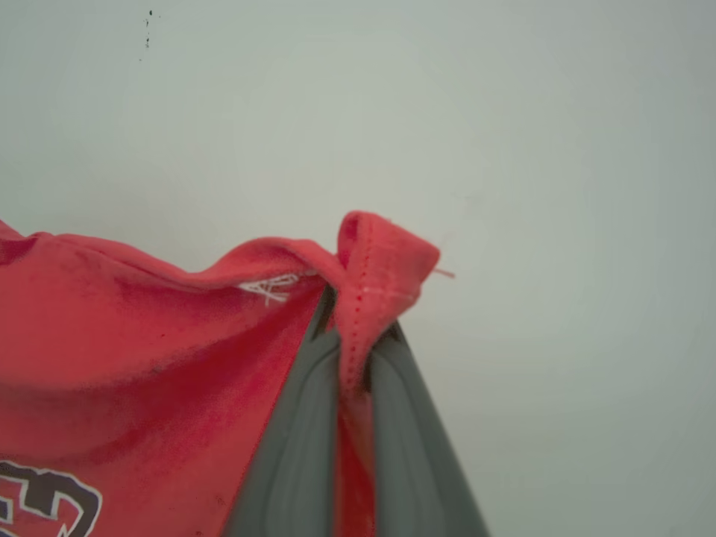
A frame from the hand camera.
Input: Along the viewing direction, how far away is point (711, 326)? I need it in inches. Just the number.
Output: 11.9
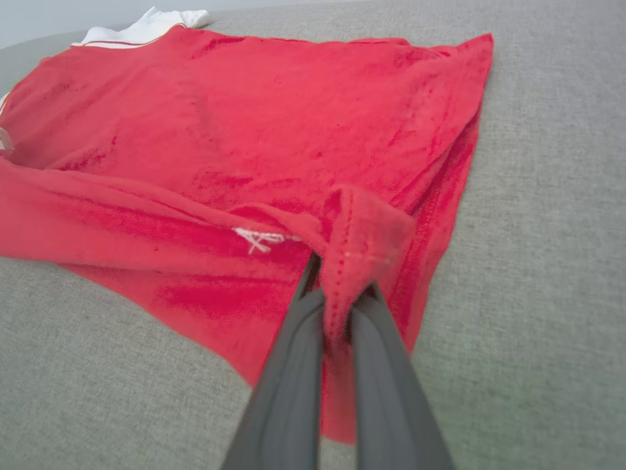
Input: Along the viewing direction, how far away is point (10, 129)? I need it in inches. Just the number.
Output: 11.6
